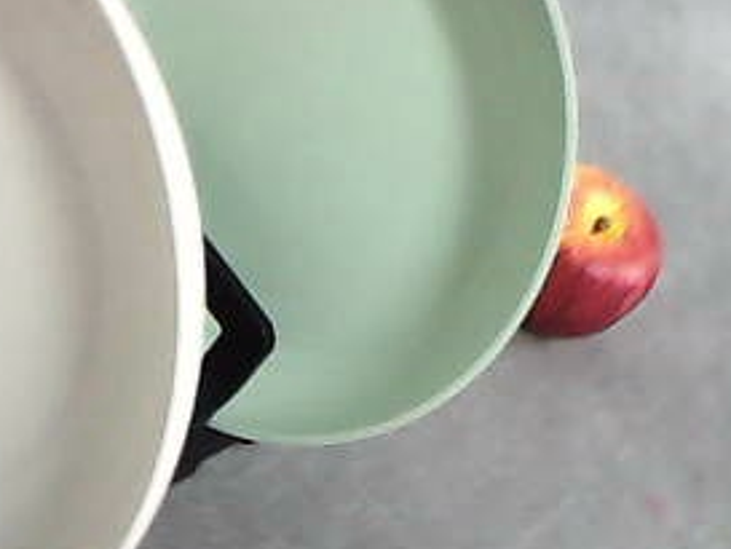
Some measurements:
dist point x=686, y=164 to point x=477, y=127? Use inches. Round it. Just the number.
14

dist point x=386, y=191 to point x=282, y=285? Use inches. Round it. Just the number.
2

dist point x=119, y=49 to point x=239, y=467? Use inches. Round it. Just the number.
8

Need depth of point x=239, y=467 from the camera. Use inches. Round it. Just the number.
17

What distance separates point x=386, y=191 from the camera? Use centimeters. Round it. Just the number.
40

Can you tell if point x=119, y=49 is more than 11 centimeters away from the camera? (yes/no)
yes

